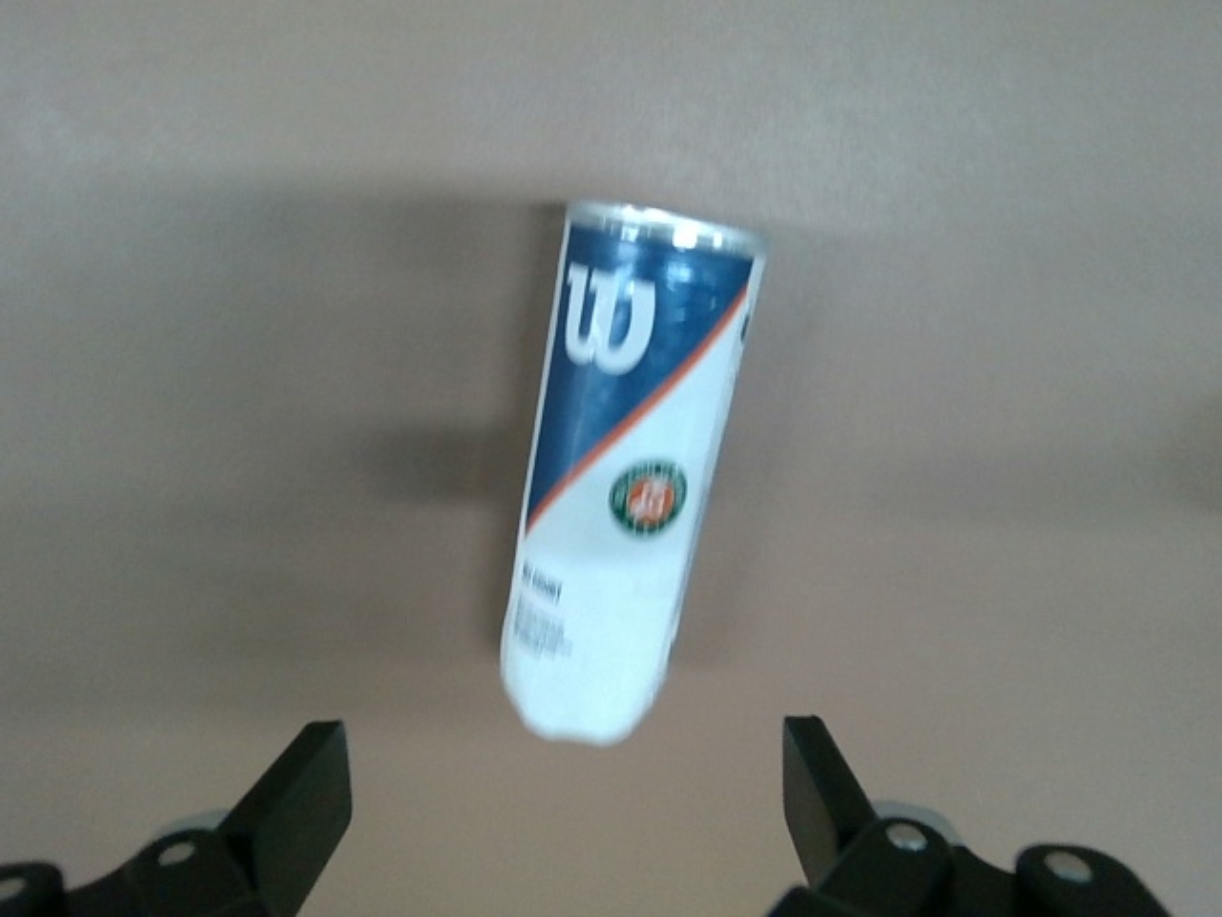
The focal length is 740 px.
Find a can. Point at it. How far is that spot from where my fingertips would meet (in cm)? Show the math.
Where the fingertips would meet: pixel (567, 730), depth ≈ 16.4 cm
Can: pixel (655, 285), depth ≈ 23.8 cm
Forward = object depth − fingertip depth = 23.8 − 16.4 = 7.4 cm
Right of the fingertips ≈ 2.4 cm
Down from the fingertips ≈ -11.6 cm
Total distance = √(forward² + right² + down²) = √(7.4² + 2.4² + (-11.6)²) = 14.0 cm
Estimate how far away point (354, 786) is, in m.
0.400
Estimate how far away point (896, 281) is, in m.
0.302
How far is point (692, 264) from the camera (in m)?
0.237
